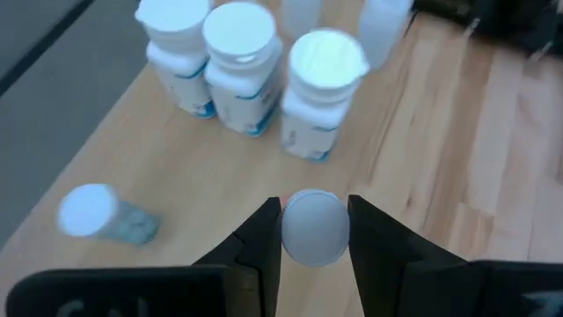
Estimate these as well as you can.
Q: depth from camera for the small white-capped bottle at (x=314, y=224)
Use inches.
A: It's about 4 inches away.
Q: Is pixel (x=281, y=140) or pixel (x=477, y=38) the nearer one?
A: Pixel (x=281, y=140), by the look of it.
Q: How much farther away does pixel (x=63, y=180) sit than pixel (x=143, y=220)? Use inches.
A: I'd say 1 inch.
